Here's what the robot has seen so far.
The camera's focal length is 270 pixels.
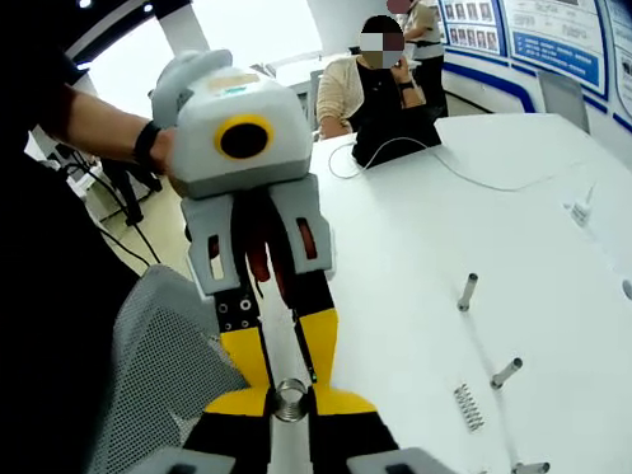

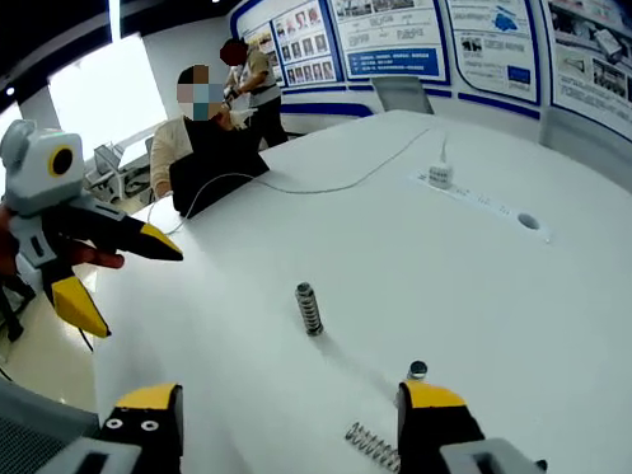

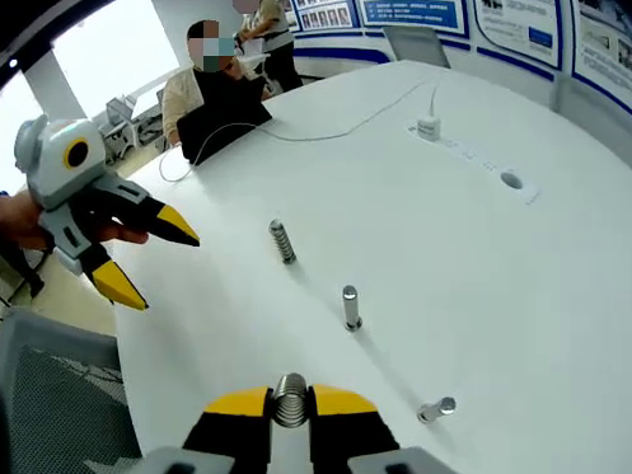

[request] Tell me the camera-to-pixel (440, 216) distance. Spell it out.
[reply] Thirty-one centimetres
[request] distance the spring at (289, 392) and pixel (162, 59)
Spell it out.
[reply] Four hundred fifty-six centimetres
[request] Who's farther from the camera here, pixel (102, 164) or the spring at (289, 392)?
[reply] Pixel (102, 164)
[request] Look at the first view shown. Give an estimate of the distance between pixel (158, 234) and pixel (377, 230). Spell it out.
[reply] Two hundred forty-one centimetres
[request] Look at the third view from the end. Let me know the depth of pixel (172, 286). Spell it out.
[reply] Twenty-six centimetres
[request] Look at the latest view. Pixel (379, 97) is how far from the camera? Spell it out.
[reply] Sixty centimetres
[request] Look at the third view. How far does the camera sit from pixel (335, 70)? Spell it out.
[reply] Two hundred eighty-six centimetres
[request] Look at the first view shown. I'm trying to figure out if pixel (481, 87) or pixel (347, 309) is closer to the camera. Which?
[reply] Pixel (347, 309)
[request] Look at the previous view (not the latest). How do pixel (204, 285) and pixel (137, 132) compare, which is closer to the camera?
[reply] Pixel (204, 285)
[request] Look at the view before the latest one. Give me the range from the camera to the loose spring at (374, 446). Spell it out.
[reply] Fourteen centimetres
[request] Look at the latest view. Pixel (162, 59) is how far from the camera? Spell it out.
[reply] Two hundred eighty-nine centimetres
